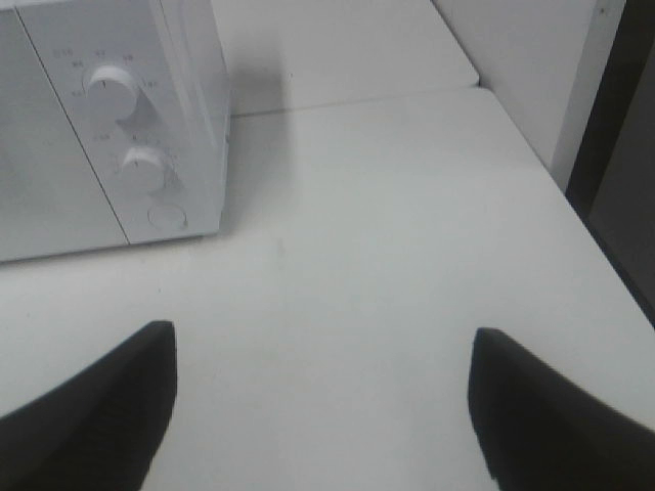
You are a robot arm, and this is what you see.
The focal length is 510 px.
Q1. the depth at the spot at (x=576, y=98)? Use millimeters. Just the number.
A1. 515

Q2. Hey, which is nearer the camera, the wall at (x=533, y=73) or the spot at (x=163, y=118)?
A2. spot at (x=163, y=118)

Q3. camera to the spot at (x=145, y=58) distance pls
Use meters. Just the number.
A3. 0.380

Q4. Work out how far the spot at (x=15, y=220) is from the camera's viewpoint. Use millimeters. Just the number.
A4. 465

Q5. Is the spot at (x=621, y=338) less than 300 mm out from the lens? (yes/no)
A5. No

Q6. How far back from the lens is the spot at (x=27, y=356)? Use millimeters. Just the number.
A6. 444

